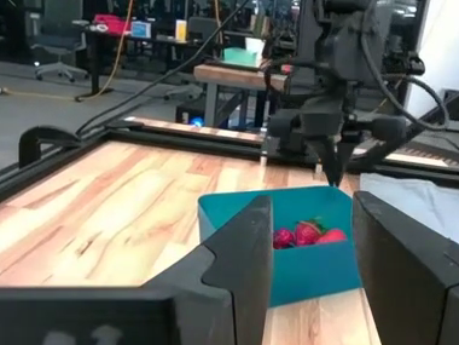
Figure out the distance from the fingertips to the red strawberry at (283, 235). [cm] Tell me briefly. Approximately 37.0 centimetres.
